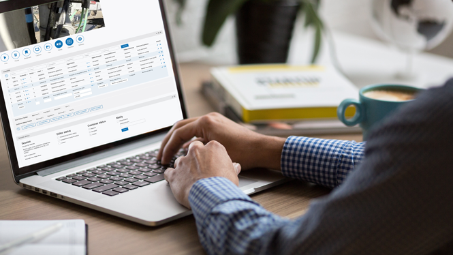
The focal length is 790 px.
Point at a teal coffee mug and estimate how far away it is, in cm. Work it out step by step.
Pixel: (376, 104)
Endpoints: (339, 119), (422, 88)
Size in pixels = sqrt((422 - 339)^2 + (119 - 88)^2) = 89 px
Actual size: about 13.2 cm
Depth = focal length * actual size / size in pixels = 790 * 13.2 / 89 = 117.2 cm
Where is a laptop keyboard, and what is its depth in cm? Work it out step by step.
Pixel: (120, 174)
Endpoints: (55, 179), (186, 152)
Size in pixels = sqrt((186 - 55)^2 + (179 - 152)^2) = 134 px
Actual size: about 18.7 cm
Depth = focal length * actual size / size in pixels = 790 * 18.7 / 134 = 110.2 cm
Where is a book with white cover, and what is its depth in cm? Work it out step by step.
Pixel: (283, 91)
Endpoints: (214, 87), (356, 94)
Size in pixels = sqrt((356 - 214)^2 + (94 - 87)^2) = 142 px
Actual size: about 24.3 cm
Depth = focal length * actual size / size in pixels = 790 * 24.3 / 142 = 135.2 cm
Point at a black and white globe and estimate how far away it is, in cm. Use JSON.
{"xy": [414, 4], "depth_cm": 152.4}
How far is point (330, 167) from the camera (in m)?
1.090
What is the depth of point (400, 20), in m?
1.552
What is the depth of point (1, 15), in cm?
108.0
